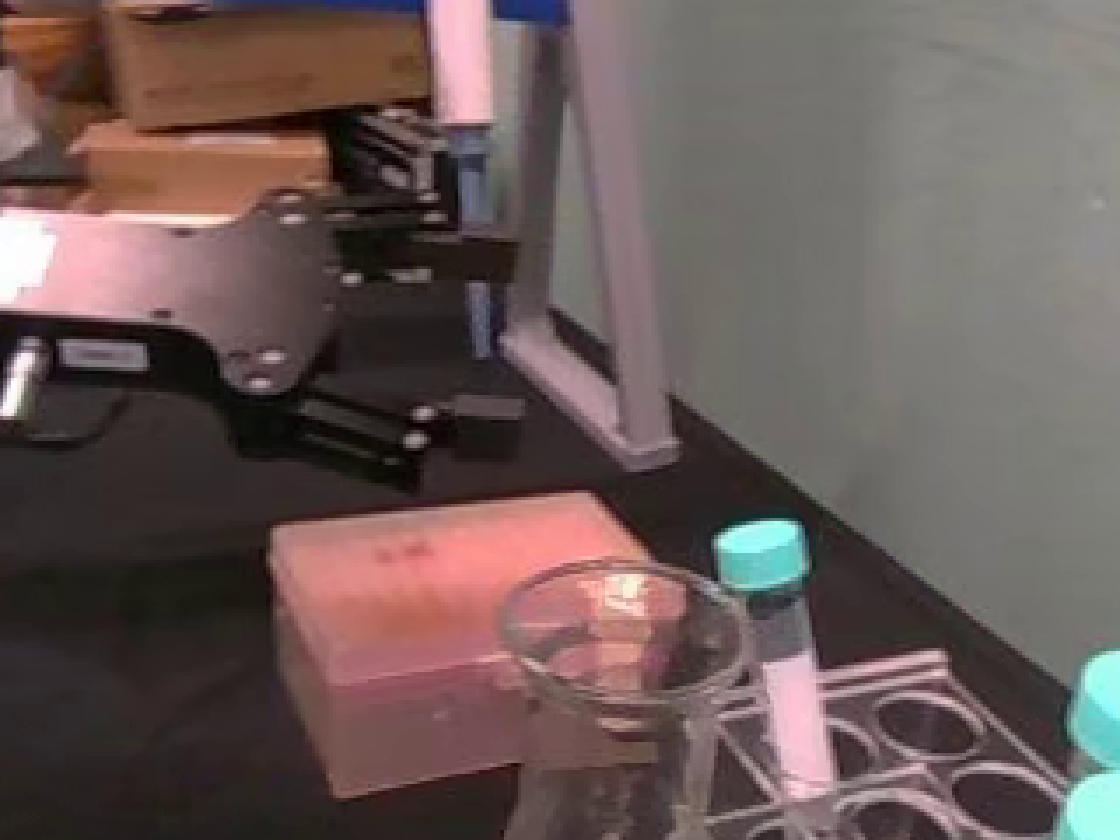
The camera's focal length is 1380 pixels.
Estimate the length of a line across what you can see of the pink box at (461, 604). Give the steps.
Actual size: about 8.9 cm
Opposite edges: (451, 509), (480, 767)
Size in pixels = sqrt((480 - 451)^2 + (767 - 509)^2) = 260 px
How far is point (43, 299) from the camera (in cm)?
35.3
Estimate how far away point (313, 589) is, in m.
0.43
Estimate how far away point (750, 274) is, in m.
1.35
